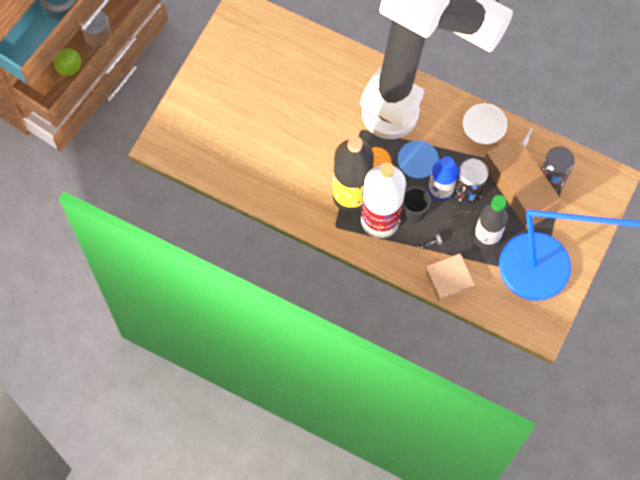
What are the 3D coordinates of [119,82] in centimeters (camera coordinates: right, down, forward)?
(-61.8, -48.5, 443.7)

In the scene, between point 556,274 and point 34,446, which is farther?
point 34,446

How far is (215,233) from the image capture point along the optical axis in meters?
4.27

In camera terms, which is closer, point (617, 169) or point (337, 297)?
point (617, 169)

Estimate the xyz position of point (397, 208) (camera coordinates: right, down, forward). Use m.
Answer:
(0.172, -0.070, 3.189)

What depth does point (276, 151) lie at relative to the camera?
3409 mm

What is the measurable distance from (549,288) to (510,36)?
1432 mm

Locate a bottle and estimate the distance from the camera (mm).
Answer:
(443, 178), 3257 mm

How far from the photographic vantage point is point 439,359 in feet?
13.62

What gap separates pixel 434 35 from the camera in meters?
4.50

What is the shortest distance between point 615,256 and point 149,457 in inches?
58.27

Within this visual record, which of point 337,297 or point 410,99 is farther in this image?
point 337,297

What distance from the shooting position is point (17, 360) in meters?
4.14

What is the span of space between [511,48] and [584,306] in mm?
856

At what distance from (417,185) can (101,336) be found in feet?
4.05

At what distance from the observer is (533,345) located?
10.677ft

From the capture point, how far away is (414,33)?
10.045 ft

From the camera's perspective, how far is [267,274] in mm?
4233
